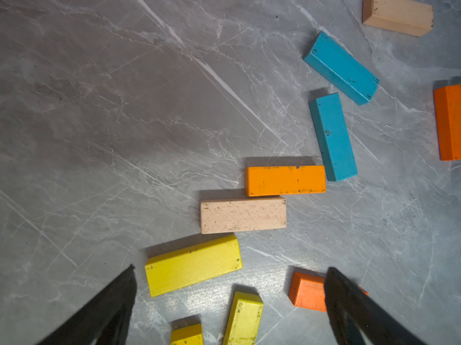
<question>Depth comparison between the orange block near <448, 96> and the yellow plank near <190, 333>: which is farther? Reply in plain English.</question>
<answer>Between the orange block near <448, 96> and the yellow plank near <190, 333>, the more distant from the lens is the orange block.</answer>
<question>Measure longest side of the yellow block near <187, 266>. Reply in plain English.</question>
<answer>The object referred to as the yellow block near <187, 266> is roughly 87mm long.</answer>
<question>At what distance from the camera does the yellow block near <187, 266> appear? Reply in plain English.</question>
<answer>The estimated depth of the yellow block near <187, 266> from the camera is 181mm.</answer>
